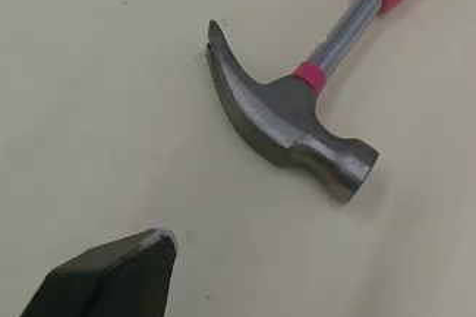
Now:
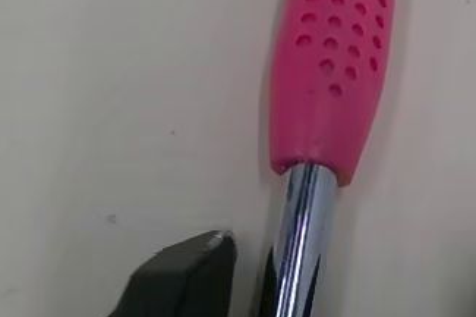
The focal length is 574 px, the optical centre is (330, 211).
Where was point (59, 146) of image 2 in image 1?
out of view
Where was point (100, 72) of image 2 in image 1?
out of view
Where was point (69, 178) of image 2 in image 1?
out of view
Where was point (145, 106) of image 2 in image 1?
out of view
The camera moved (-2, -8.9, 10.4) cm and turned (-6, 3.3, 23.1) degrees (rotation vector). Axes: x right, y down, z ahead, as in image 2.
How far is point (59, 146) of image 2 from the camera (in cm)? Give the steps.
In image 1: out of view, so can't triangulate
Depth by eye ≈ 10.7 cm
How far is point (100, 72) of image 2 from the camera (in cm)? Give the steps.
In image 1: out of view, so can't triangulate
Depth by eye ≈ 11.2 cm
